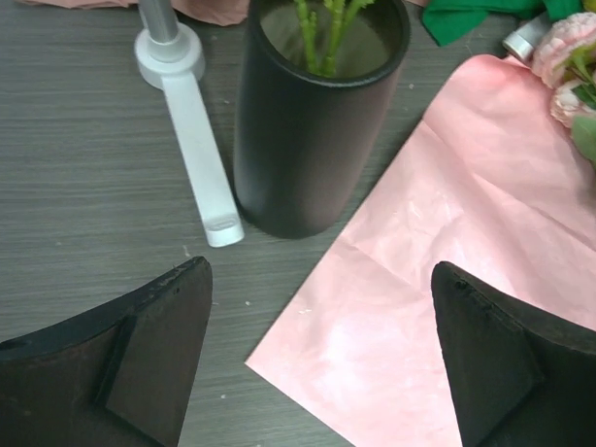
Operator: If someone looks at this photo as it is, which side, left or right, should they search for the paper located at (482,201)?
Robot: Right
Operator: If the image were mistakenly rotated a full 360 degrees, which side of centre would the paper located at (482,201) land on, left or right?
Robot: Right
